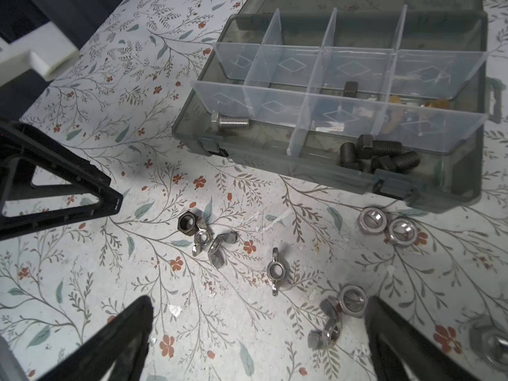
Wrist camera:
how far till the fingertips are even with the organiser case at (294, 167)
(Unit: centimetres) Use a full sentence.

Looking down the gripper's axis, the fingertips are behind the organiser case at (294, 167) by 13.9 centimetres.

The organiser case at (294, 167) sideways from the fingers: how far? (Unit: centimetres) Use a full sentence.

Compared with the fingertips, the organiser case at (294, 167) sits off to the side by 3.8 centimetres to the right.

